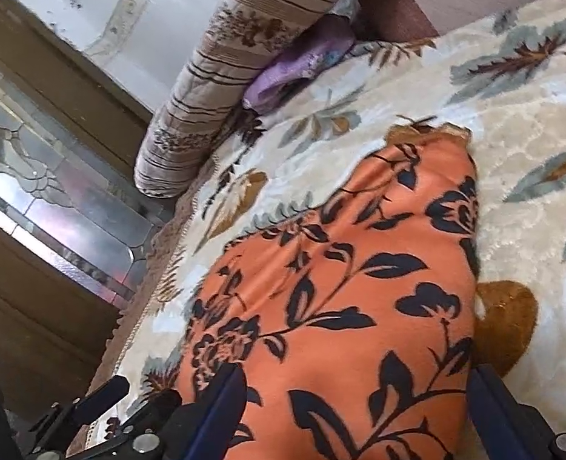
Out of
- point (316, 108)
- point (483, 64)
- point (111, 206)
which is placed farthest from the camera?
point (111, 206)

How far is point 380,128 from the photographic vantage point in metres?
0.389

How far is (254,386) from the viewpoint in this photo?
198 millimetres

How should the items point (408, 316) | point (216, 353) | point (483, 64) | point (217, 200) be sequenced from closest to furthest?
point (408, 316)
point (216, 353)
point (483, 64)
point (217, 200)

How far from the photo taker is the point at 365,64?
0.507 m

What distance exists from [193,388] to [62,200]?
976 mm

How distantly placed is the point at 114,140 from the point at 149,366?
89.3cm

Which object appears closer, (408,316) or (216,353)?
(408,316)

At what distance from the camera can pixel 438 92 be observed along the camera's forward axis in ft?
1.181

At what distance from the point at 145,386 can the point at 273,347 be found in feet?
1.055

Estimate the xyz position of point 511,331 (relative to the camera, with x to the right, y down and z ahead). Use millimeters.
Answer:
(121, 53, 167)

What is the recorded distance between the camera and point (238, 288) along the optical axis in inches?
11.12

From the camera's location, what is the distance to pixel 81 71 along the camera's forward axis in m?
1.059

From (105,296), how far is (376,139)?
93.9 centimetres

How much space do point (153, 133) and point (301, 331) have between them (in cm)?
62.9

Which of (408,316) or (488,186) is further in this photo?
(488,186)

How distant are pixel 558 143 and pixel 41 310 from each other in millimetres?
1132

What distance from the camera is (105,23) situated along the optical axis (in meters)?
1.041

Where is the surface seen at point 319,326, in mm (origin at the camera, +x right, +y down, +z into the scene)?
(19, 51, 191)

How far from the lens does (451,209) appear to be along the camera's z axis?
0.662ft

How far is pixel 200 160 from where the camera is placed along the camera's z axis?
2.632 ft

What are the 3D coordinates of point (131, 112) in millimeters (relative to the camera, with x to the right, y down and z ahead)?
(-529, -405, 1165)

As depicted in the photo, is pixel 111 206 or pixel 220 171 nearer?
pixel 220 171
